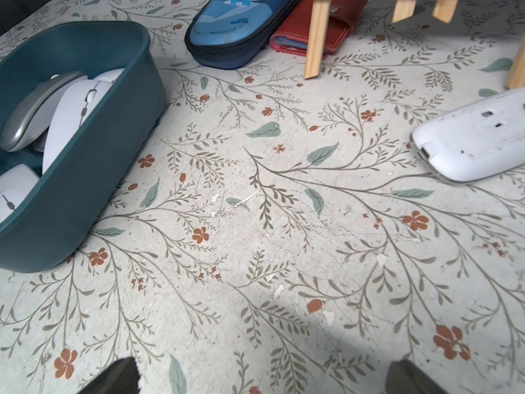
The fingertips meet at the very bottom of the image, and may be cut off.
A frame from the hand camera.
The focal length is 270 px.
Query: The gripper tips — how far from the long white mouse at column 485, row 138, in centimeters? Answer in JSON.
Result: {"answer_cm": 20.8}
